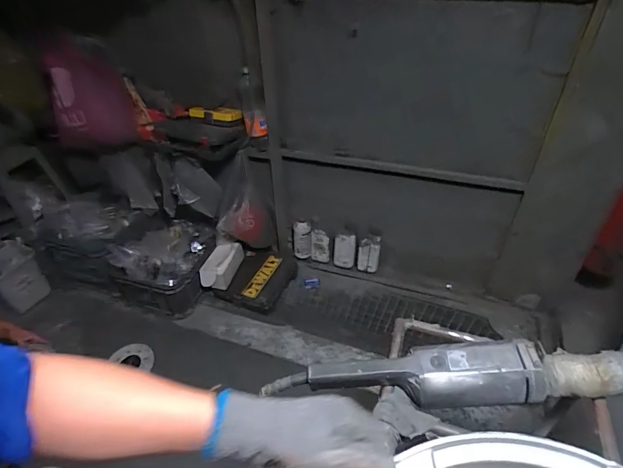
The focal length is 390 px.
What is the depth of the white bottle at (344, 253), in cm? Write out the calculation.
Edge pixels: (346, 234), (343, 268)
True span ≈ 15.4 cm
Span in the image = √((346 − 343)² + (268 − 234)²) = 34 px
Depth = focal length × true span / span in the image = 390 × 15.4 / 34 = 176.6 cm
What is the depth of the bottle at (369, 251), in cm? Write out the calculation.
Edge pixels: (371, 234), (365, 272)
True span ≈ 16.6 cm
Span in the image = √((371 − 365)² + (272 − 234)²) = 38 px
Depth = focal length × true span / span in the image = 390 × 16.6 / 38 = 170.4 cm
